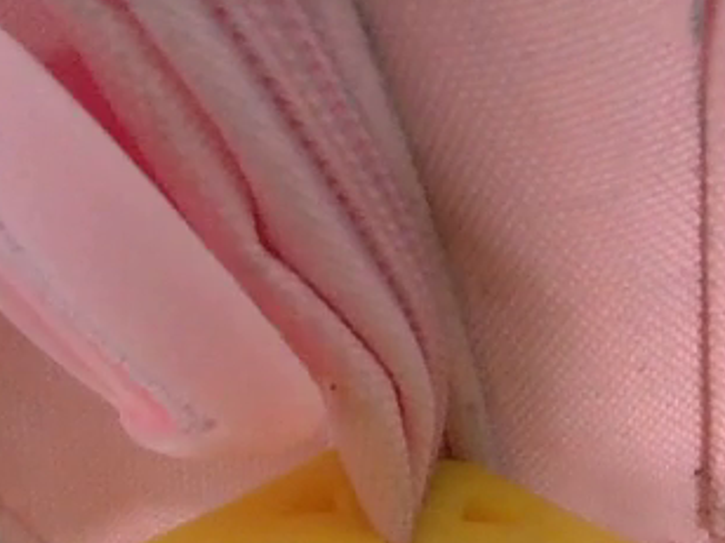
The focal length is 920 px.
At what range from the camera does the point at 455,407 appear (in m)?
0.093

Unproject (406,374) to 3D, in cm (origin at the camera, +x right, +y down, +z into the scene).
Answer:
(0.4, 0.9, 8.1)

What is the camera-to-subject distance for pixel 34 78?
0.079m

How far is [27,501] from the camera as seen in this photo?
0.098m

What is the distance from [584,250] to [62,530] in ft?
0.204

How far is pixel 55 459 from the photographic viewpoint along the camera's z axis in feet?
0.323

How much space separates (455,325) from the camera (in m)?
0.092

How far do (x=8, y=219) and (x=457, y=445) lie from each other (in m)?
0.049

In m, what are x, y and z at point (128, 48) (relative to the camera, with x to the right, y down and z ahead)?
(-0.019, -0.018, 0.072)

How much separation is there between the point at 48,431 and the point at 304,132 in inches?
1.77

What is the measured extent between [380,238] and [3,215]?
0.033 meters

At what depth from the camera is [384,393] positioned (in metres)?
0.079

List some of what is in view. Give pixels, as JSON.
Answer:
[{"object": "bag", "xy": [580, 19]}]

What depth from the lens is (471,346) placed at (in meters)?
0.094

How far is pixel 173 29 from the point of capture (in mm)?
71
